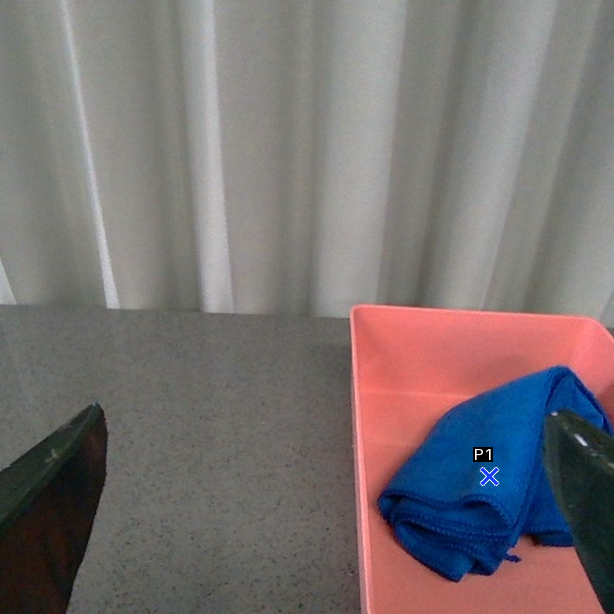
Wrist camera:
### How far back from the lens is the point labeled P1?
About 0.375 metres.

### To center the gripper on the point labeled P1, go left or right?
Should be right.

